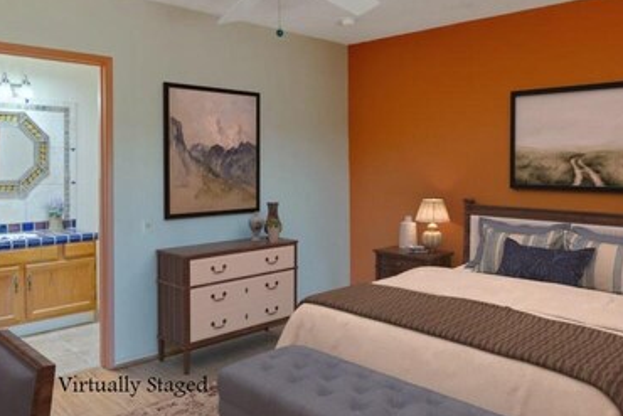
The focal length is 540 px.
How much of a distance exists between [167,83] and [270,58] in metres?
1.14

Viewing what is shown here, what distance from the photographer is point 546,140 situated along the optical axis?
14.2 feet

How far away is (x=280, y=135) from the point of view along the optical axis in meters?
5.05

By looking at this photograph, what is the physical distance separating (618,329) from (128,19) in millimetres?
3616

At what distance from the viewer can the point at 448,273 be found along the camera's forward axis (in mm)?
3991

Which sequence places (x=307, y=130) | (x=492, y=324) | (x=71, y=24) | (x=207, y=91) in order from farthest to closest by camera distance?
(x=307, y=130)
(x=207, y=91)
(x=71, y=24)
(x=492, y=324)

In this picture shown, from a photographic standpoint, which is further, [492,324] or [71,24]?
[71,24]

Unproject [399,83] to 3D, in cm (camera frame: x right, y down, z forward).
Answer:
(84, -120, 524)

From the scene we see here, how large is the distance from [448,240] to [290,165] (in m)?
1.59

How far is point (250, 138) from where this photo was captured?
4.78m

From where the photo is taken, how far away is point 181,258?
3.89m

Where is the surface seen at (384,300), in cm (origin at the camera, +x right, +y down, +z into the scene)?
(42, 53, 321)

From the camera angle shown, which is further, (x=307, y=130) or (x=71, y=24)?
(x=307, y=130)

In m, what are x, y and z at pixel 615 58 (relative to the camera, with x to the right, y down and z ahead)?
(2.15, -1.07, 3.98)

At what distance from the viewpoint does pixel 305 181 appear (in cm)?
530

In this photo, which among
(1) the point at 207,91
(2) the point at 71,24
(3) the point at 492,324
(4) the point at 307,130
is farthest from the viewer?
(4) the point at 307,130

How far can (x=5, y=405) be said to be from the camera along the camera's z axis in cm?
141

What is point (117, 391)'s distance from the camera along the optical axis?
11.8 feet

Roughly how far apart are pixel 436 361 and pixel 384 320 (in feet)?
1.28

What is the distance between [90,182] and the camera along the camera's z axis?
18.2 ft

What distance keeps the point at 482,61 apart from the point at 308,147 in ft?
5.69

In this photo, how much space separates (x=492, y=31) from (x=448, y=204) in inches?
59.5

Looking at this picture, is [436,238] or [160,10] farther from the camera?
[436,238]
